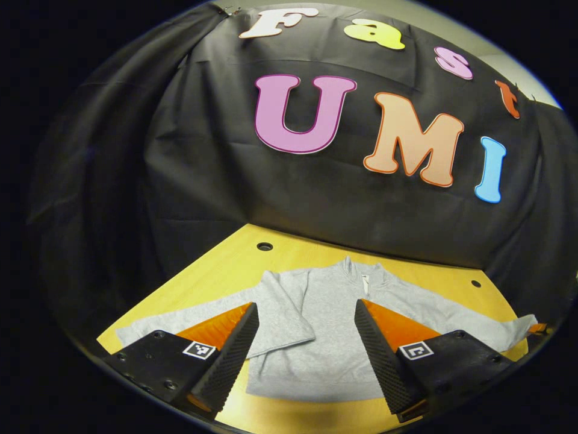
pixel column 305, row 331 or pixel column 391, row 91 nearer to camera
pixel column 305, row 331

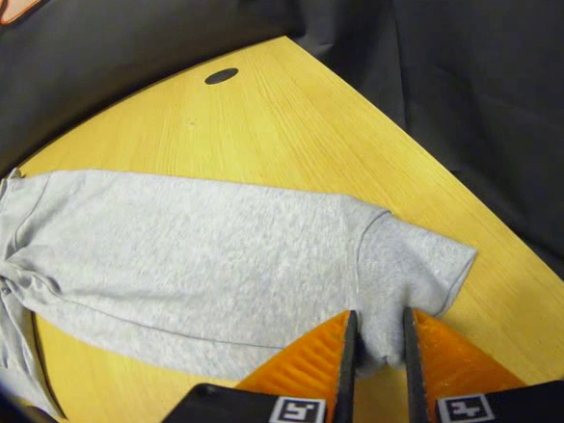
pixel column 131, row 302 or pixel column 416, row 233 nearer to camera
pixel column 416, row 233

